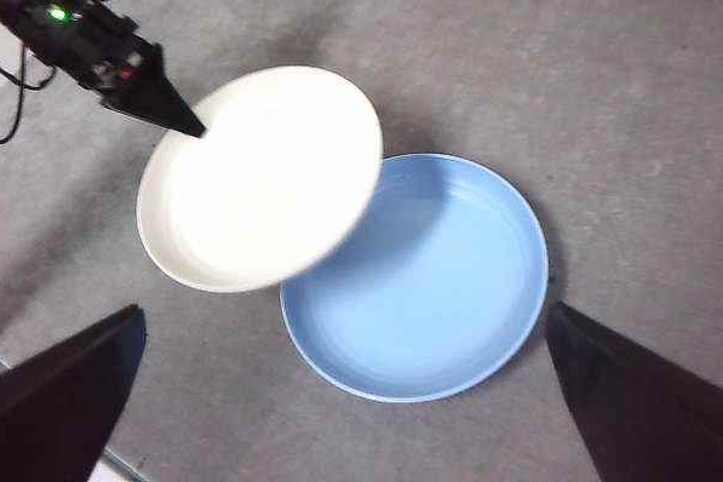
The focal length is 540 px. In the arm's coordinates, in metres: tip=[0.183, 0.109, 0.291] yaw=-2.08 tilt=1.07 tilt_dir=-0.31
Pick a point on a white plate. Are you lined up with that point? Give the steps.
White plate: pixel (256, 181)
Where the gripper would land if it went straight down: below the picture
Offset right in the picture: about -0.146 m
Offset up in the picture: about 0.225 m
Picture right, in the arm's axes = (cos(yaw), sin(yaw)) = (cos(-2.08), sin(-2.08)) = (-0.487, -0.873)
Picture up, in the arm's axes = (-sin(yaw), cos(yaw)) = (0.873, -0.487)
Move = offset right * picture right + offset up * picture up = -0.146 * (-0.487, -0.873) + 0.225 * (0.873, -0.487) = (0.268, 0.018) m
Target = tip + move = (0.183, 0.109) + (0.268, 0.018) = (0.451, 0.127) m
Length of the move = sqrt(0.268^2 + 0.018^2) = 0.269 m
Lined up (within 0.02 m)? 0.269 >= 0.02, so no
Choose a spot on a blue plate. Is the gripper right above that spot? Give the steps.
Blue plate: pixel (432, 290)
Where the gripper would land if it went straight down: below the picture
Offset right in the picture: about -0.024 m
Offset up in the picture: about 0.140 m
Picture right, in the arm's axes = (cos(yaw), sin(yaw)) = (cos(-2.08), sin(-2.08)) = (-0.487, -0.873)
Picture up, in the arm's axes = (-sin(yaw), cos(yaw)) = (0.873, -0.487)
Move = offset right * picture right + offset up * picture up = -0.024 * (-0.487, -0.873) + 0.140 * (0.873, -0.487) = (0.134, -0.047) m
Target = tip + move = (0.183, 0.109) + (0.134, -0.047) = (0.317, 0.062) m
Length of the move = sqrt(0.134^2 + (-0.047)^2) = 0.142 m
Lined up (within 0.02 m)? 0.142 >= 0.02, so no
